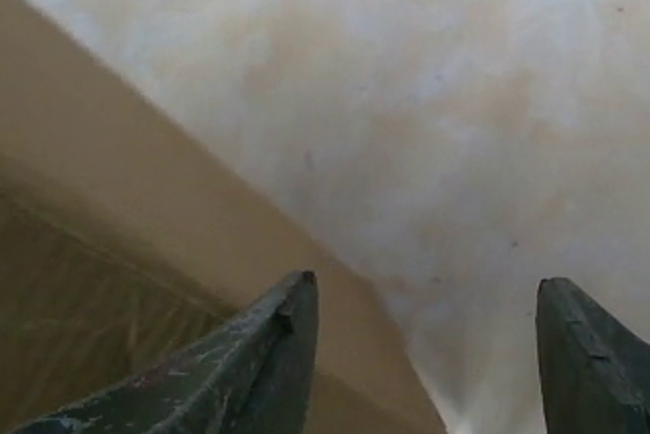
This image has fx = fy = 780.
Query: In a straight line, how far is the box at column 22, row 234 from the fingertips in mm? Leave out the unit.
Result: 69
